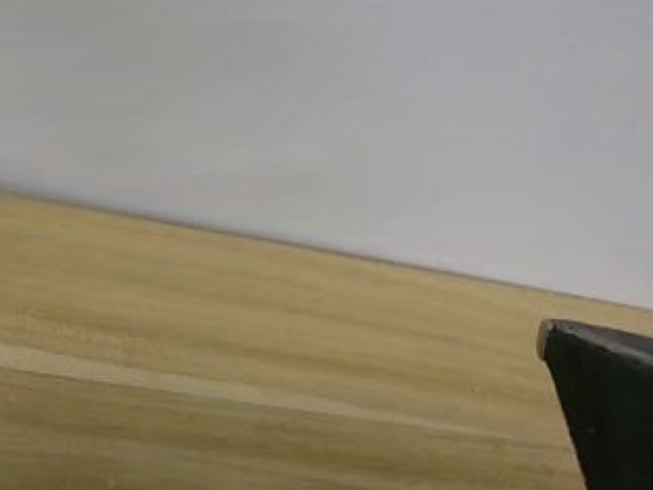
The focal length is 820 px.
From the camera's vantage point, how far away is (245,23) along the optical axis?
9.02 inches

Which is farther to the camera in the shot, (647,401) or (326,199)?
(326,199)

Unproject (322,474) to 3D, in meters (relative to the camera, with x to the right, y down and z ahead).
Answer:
(-0.001, 0.062, 0.223)

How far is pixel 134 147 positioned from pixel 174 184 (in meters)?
0.021

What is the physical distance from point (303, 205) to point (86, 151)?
7.7 cm

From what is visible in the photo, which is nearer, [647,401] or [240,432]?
[647,401]

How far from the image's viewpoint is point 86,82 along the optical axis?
236mm

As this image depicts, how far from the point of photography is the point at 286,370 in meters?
0.246

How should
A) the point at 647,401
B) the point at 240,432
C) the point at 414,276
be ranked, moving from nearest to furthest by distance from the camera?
the point at 647,401, the point at 240,432, the point at 414,276

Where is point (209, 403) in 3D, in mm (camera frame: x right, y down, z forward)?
(-32, 44, 224)

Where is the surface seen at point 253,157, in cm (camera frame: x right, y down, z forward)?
(-2.4, -2.8, 26.7)

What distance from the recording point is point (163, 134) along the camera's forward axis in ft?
0.834

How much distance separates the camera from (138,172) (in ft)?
0.866

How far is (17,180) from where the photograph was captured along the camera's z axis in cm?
25.8

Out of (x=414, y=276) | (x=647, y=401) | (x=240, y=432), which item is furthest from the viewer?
(x=414, y=276)

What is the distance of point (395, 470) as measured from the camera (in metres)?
0.234

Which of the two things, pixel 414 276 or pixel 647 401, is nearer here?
pixel 647 401

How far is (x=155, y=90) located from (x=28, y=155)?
48 millimetres

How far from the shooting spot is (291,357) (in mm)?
250

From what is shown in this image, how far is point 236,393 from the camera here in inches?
9.09

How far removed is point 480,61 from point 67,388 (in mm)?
153

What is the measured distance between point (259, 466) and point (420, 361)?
78mm

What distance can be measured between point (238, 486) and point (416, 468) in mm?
56
